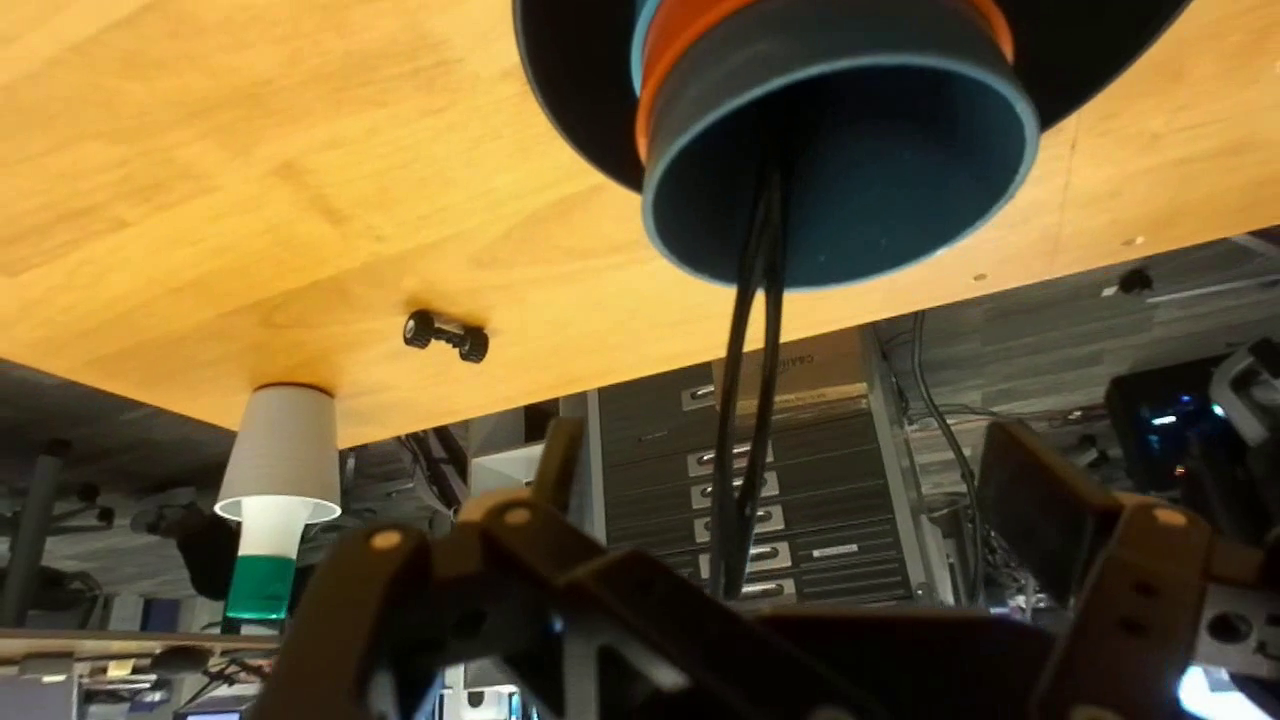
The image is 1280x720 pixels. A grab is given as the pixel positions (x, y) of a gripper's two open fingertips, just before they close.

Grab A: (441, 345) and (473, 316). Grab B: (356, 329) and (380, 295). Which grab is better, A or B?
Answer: A

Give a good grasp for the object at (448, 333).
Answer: [[395, 317], [497, 338]]

